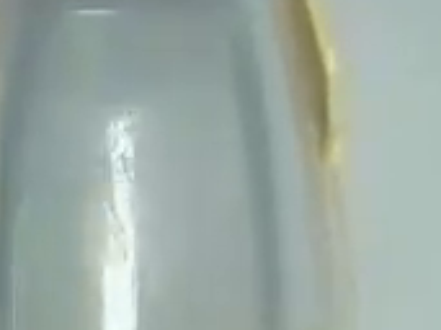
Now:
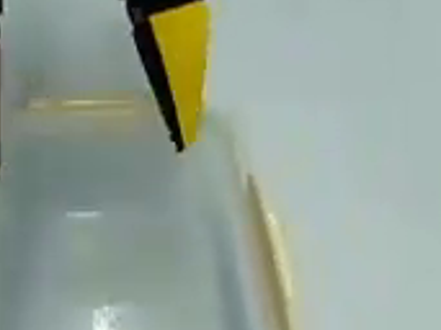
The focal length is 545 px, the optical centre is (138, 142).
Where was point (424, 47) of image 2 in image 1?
out of view
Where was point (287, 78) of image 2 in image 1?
out of view
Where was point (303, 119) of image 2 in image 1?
out of view
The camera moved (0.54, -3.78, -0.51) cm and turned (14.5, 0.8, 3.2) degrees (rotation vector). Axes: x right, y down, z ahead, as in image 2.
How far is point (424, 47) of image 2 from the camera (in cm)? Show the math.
Same point in image 1: out of view, so can't triangulate
Estimated depth ≈ 38.7 cm
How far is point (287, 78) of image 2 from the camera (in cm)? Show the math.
Same point in image 1: out of view, so can't triangulate
Estimated depth ≈ 35.2 cm
